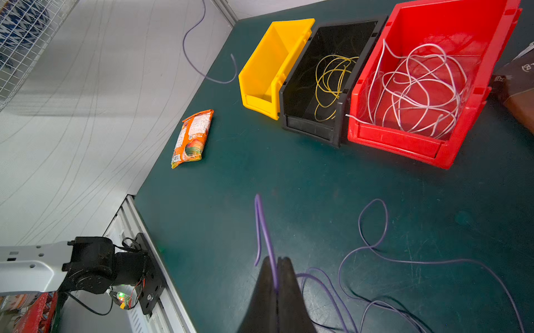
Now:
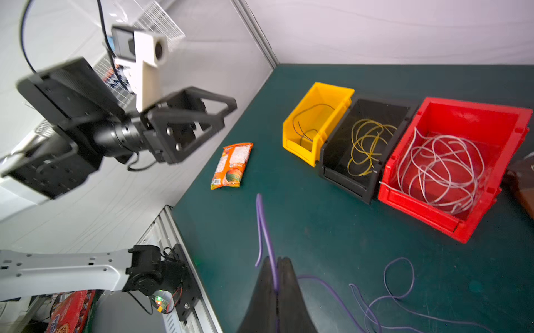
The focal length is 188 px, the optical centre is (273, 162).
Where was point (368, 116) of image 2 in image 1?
[333, 50]
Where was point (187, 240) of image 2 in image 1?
[150, 227]
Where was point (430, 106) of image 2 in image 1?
[401, 13]
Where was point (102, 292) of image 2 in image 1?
[65, 298]
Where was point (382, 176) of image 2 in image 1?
[349, 108]
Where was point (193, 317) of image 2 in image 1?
[158, 307]
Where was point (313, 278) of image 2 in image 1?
[282, 242]
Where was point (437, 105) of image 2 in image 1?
[409, 9]
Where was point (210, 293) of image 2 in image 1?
[176, 279]
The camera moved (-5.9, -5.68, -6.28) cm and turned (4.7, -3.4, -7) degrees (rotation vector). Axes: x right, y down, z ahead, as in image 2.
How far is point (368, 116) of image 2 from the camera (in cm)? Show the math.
In image 1: (333, 50)
Lens distortion: small, but non-square pixels can throw off triangulation
Depth by eye ≈ 42.6 cm
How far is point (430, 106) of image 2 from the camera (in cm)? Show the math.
In image 1: (401, 13)
Lens distortion: small, but non-square pixels can throw off triangulation
Depth by eye ≈ 32.3 cm
